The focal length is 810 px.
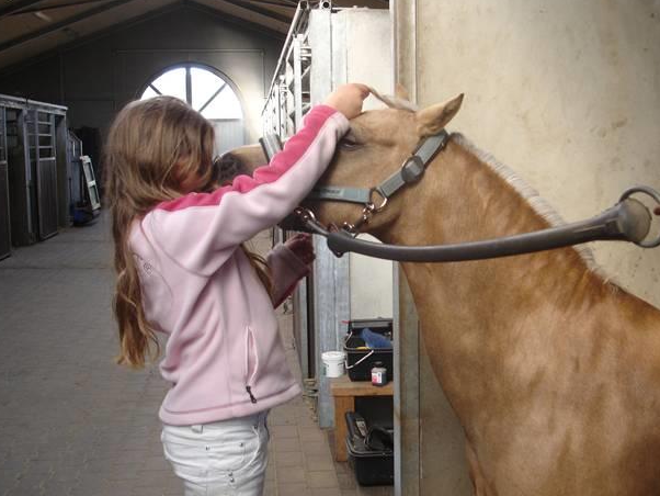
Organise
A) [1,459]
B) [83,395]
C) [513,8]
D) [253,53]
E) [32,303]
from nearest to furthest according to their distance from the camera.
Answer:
[513,8]
[1,459]
[83,395]
[32,303]
[253,53]

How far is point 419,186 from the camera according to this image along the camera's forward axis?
1949 mm

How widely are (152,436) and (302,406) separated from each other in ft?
3.45

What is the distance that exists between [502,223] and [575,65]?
0.93 m

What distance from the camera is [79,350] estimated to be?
7.08 metres

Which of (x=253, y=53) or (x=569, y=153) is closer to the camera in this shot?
(x=569, y=153)

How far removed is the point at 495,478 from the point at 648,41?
1546 millimetres

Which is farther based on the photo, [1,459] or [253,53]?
[253,53]

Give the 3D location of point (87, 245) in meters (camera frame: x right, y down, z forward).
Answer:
(-4.31, -0.05, 14.46)

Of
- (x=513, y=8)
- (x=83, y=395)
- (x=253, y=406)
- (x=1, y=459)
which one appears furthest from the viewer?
(x=83, y=395)

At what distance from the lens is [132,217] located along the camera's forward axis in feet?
6.61

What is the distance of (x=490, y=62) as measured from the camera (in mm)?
2577

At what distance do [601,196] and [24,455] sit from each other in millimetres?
3577

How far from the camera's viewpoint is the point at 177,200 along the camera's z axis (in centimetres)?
195

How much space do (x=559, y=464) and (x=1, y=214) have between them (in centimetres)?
1199

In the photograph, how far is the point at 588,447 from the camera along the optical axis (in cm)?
181

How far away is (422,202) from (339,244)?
23cm

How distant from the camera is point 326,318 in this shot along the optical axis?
484cm

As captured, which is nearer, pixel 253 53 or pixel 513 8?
pixel 513 8

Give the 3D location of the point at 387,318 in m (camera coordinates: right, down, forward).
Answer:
(0.34, 0.42, 4.82)

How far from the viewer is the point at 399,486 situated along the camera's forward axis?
108 inches

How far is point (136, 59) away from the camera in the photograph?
882 inches

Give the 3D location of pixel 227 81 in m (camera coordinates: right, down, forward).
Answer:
(-2.88, -4.67, 22.69)
